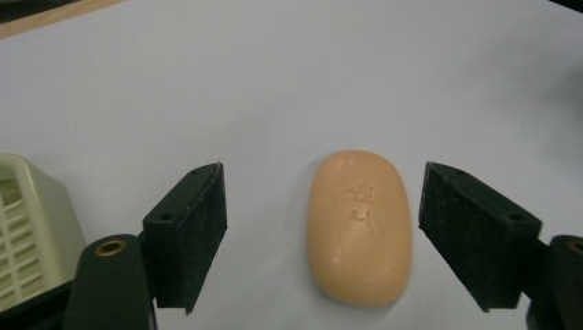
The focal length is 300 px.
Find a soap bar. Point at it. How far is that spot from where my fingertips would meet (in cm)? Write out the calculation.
Where the fingertips would meet: at (317, 185), depth ~ 11.4 cm
Soap bar: at (359, 216), depth ~ 16.1 cm
Ahead = object depth - fingertip depth = 16.1 - 11.4 = 4.7 cm
Right of the fingertips ~ 2.7 cm
Down from the fingertips ~ 2.0 cm
Total distance = sqrt(ahead**2 + right**2 + down**2) = sqrt(4.7**2 + 2.7**2 + 2.0**2) = 5.8 cm
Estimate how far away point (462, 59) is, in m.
0.28
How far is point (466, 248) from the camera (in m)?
0.08
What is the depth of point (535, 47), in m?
0.29
